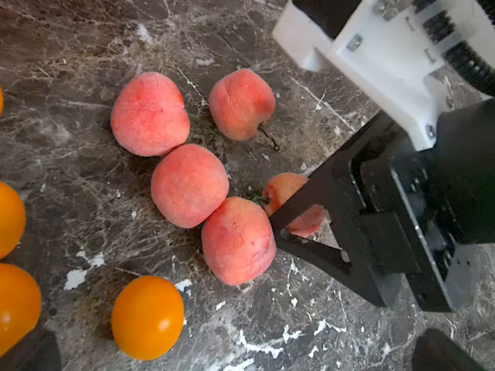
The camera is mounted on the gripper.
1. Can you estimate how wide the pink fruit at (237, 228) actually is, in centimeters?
4.1 centimeters
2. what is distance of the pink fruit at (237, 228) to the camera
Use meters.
0.188 meters
